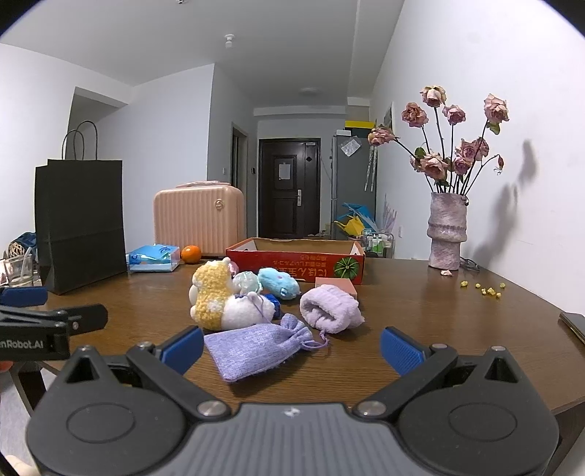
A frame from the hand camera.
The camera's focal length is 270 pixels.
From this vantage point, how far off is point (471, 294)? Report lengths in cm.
Approximately 53.3 centimeters.
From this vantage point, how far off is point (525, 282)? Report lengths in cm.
Approximately 56.4 centimeters.
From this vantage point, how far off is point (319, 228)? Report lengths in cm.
Approximately 514.0 centimeters.
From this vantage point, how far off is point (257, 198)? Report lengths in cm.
Approximately 511.2 centimeters.
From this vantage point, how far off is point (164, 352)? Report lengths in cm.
Approximately 9.0 centimeters.
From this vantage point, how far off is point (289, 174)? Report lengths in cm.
Approximately 494.8 centimeters.
